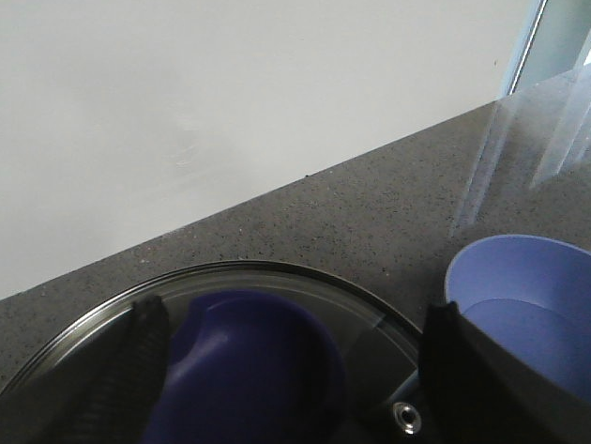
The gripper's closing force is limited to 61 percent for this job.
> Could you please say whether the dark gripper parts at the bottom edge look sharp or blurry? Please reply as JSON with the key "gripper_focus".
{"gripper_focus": "blurry"}
> What's the distance to the white wall at (231, 109) from the camera position in meters? Format: JSON
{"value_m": 0.398}
> Which is nearer to the camera, would you say: pixel (538, 131) or pixel (402, 348)? Format: JSON
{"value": "pixel (402, 348)"}
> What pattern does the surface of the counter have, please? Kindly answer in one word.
Speckled
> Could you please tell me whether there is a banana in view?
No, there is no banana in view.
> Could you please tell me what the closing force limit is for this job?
61 percent
> Is pixel (193, 222) located more distant from the camera compared to the spot at (250, 372)? Format: JSON
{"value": true}
